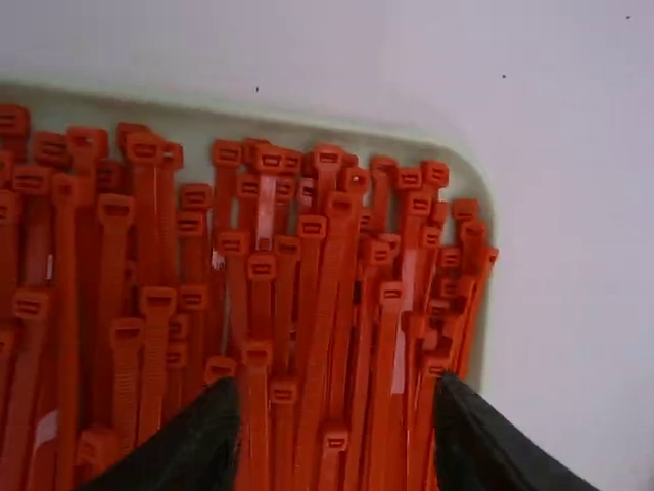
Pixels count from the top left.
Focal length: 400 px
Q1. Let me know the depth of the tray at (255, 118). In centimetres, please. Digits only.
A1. 12.9

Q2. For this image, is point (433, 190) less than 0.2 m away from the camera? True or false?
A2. True.

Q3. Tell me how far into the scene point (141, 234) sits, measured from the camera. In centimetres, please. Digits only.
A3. 11.7

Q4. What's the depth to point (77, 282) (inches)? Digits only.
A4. 4.4

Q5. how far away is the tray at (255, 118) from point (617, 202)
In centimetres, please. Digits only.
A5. 19.0

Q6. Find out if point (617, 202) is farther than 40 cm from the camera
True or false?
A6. False.

